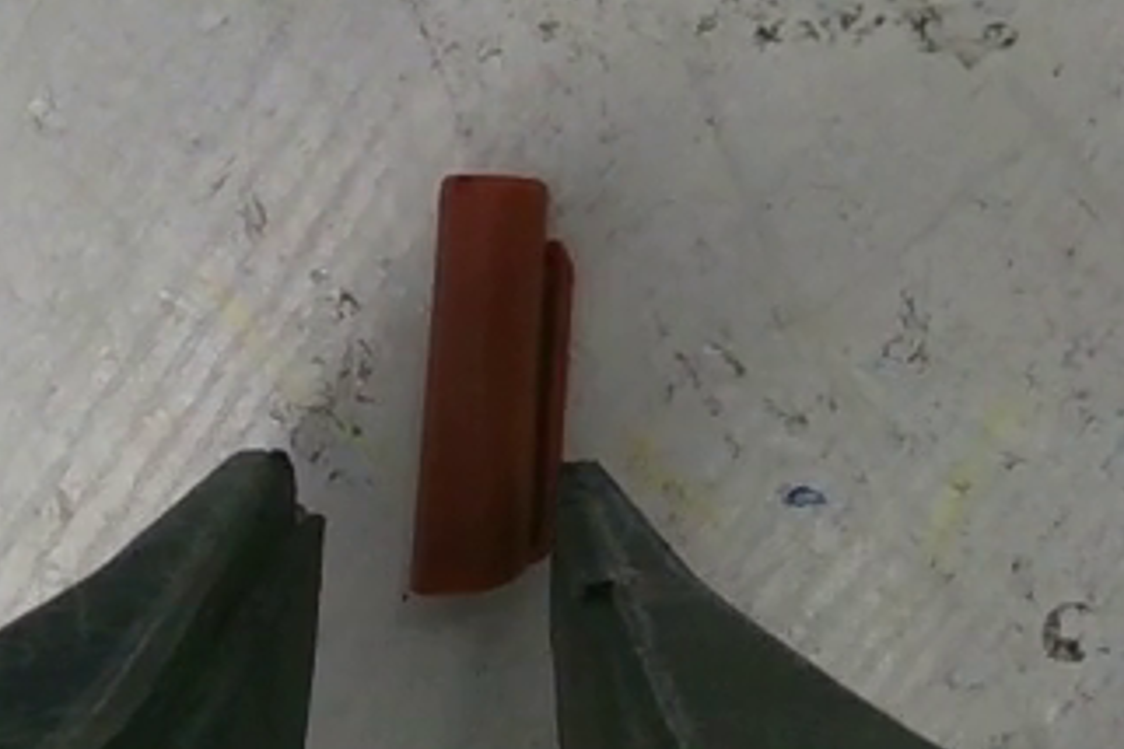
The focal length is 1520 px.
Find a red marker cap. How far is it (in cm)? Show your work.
Pixel: (484, 372)
Endpoints: (480, 590), (511, 175)
Apparent size = sqrt((511 - 480)^2 + (590 - 175)^2) = 416 px
Actual size: about 4.3 cm
Depth = focal length * actual size / apparent size = 1520 * 4.3 / 416 = 15.7 cm
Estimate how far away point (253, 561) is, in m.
0.114
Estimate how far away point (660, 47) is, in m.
0.158
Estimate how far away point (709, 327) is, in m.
0.159
